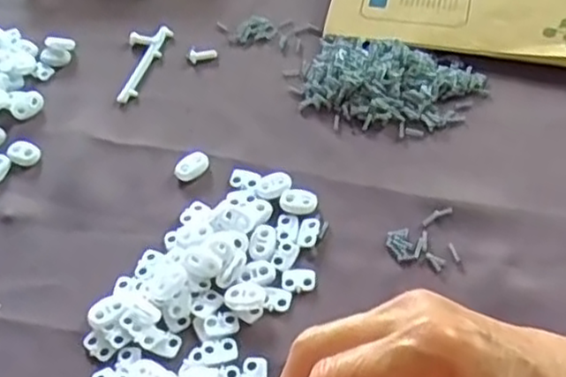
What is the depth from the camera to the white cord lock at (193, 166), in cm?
44.4
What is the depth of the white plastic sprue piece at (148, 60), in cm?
51.3
